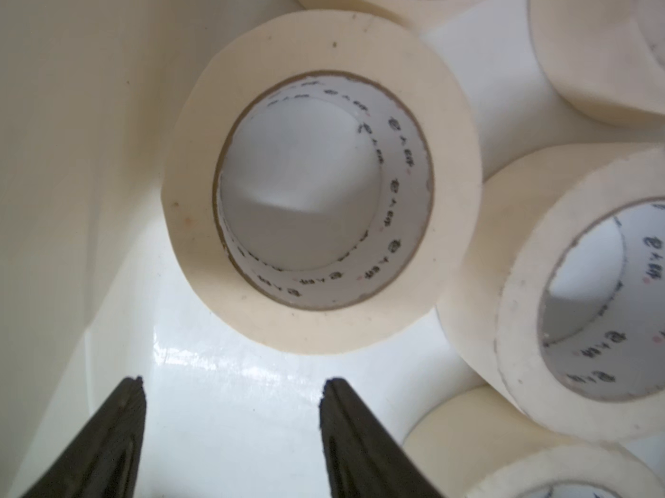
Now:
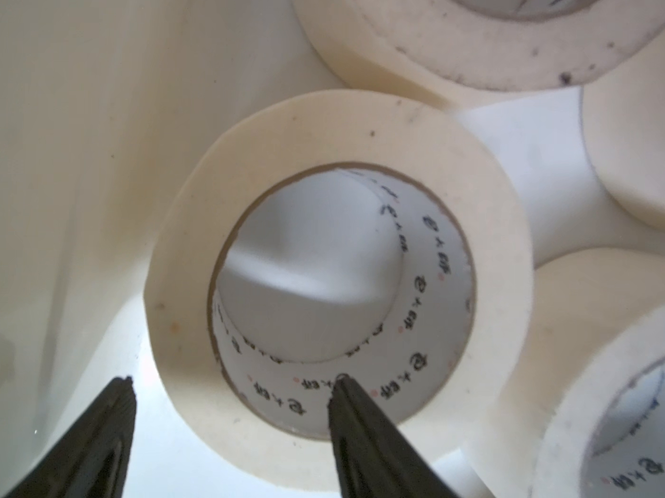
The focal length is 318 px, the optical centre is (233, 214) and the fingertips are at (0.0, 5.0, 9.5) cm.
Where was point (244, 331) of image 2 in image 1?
[247, 246]
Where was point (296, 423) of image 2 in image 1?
[293, 299]
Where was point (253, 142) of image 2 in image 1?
[238, 61]
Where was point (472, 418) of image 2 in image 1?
[440, 283]
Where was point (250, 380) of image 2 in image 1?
[254, 272]
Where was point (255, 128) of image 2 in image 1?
[239, 49]
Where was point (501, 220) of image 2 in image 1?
[449, 109]
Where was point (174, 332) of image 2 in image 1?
[188, 225]
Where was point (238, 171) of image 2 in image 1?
[228, 86]
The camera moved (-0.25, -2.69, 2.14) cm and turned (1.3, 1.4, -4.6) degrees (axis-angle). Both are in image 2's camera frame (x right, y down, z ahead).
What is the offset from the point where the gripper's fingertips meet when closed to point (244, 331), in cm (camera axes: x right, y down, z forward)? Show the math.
Same point in image 1: (247, 246)
Lens distortion: small
Without the rotation = (247, 246) rotated by (-1.3, -1.4, 4.6) degrees = (236, 254)
Parallax in y = 254 − 331 = -77 px
Pixels from centre = 254 − 214 = 40 px
Depth = (focal length × move down − pixels from centre × move ahead) / parallax = (318 × (-2.69) − 40 × 2.14) / (-77) = (-855.42 − 85.6) / (-77) = -941.02 / (-77) = 12.2 cm
Right of the camera ≈ 0.4 cm
Down from the camera ≈ 4.2 cm
Offset = (right, down, depth) − fingertips = (0.4, 4.2, 12.2) − (0.0, 5.0, 9.5) = (0.4, -0.8, 2.7) cm
Between the fingers? no
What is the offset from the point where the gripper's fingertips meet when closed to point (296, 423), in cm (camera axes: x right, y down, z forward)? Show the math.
Same point in image 1: (293, 299)
Lens distortion: small
Without the rotation = (293, 299) rotated by (-1.3, -1.4, 4.6) degrees = (278, 311)
Parallax in y = 311 − 423 = -112 px
Pixels from centre = 311 − 214 = 97 px
Depth = (focal length × move down − pixels from centre × move ahead) / parallax = (318 × (-2.69) − 97 × 2.14) / (-112) = (-855.42 − 207.58) / (-112) = -1063 / (-112) = 9.5 cm
Right of the camera ≈ 1.9 cm
Down from the camera ≈ 5.8 cm
Offset = (right, down, depth) − fingertips = (1.9, 5.8, 9.5) − (0.0, 5.0, 9.5) = (1.9, 0.8, 0.0) cm
Between the fingers? yes
